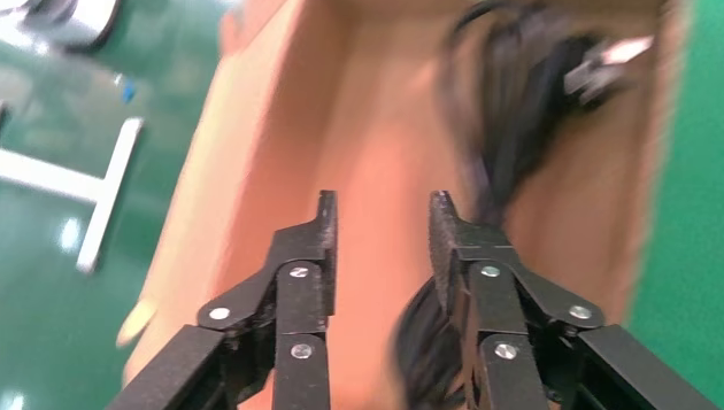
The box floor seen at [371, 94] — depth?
13.4 inches
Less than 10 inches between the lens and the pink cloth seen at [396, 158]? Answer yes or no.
pink cloth not visible
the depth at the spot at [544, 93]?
9.5 inches
